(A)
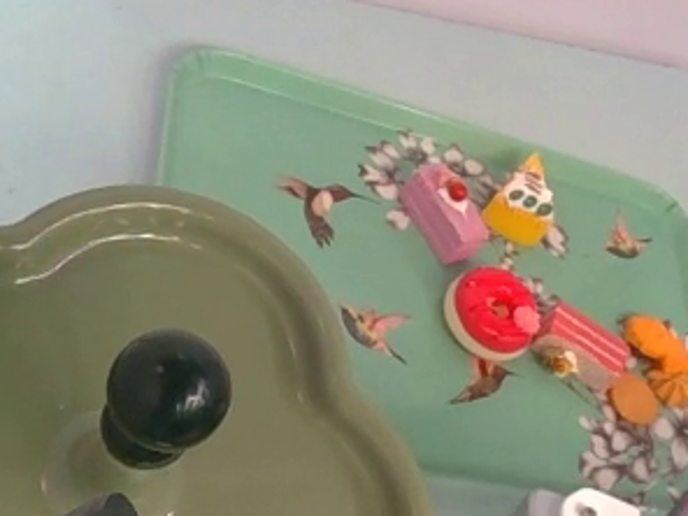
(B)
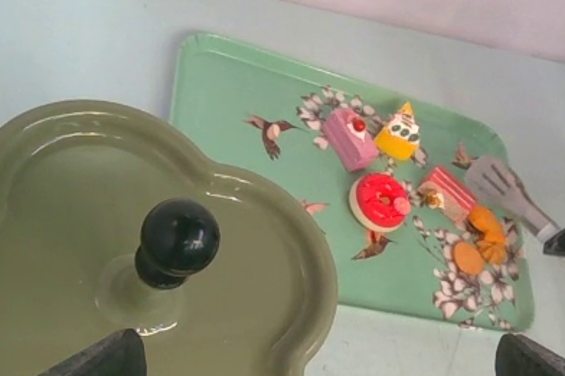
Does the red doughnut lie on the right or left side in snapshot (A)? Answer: right
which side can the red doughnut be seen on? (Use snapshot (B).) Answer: right
